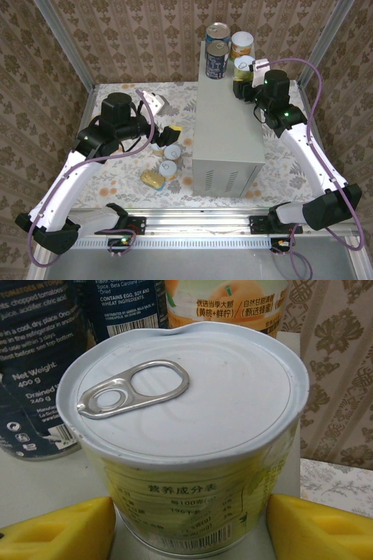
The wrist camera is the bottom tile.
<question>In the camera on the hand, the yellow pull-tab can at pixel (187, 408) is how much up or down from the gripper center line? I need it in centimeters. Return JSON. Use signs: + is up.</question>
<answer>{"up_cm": 5}</answer>
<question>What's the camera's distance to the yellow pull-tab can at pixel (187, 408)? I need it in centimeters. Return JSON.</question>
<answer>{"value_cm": 6}</answer>
